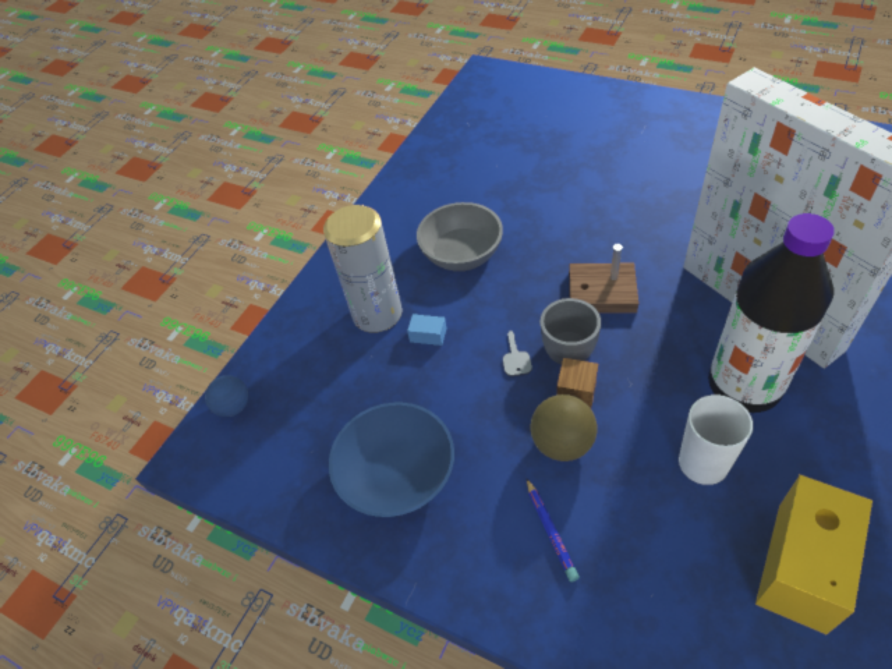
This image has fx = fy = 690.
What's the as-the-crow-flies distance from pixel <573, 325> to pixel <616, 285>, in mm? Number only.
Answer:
66
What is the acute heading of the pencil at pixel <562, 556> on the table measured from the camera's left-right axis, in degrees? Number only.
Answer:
70
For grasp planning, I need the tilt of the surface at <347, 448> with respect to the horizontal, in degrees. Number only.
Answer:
55
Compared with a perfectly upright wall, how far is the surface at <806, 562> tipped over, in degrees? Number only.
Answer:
90
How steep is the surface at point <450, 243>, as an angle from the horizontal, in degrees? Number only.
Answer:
0
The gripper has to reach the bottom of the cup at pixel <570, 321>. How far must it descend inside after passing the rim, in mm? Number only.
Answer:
40
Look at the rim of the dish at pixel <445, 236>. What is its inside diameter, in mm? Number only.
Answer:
88
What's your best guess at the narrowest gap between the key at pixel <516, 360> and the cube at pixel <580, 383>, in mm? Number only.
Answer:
31
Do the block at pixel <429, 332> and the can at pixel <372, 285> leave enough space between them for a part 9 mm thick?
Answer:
Yes
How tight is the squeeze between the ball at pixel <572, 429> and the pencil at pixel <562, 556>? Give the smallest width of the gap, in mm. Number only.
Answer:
25
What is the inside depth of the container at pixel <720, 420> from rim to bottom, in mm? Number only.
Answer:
64
